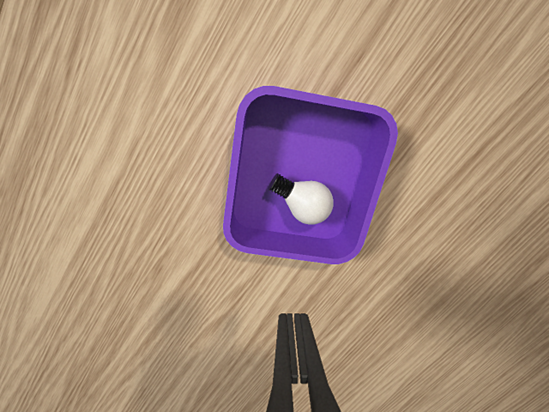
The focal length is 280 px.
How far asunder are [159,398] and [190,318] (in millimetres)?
138

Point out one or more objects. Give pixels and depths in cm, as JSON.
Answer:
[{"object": "tray", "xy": [300, 155], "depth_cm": 25.3}, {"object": "bulb", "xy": [304, 198], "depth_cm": 23.1}]

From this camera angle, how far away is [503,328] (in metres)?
0.342

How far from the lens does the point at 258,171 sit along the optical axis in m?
0.256

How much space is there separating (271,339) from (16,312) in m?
0.278

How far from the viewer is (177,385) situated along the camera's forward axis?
1.158 feet

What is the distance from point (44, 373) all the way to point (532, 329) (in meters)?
0.590

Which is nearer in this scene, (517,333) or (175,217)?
(175,217)

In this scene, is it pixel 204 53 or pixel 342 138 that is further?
pixel 342 138

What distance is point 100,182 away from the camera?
0.843 feet

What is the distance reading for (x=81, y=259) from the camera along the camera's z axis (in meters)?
0.284

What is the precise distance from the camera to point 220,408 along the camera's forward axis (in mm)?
371

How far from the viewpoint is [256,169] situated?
25.6 centimetres

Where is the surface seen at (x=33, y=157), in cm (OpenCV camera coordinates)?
(-21.1, -4.2, 24.7)

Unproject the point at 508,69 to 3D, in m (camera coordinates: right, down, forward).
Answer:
(0.196, -0.115, 0.237)

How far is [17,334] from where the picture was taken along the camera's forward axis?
31.4cm

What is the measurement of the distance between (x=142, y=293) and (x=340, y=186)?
233 millimetres
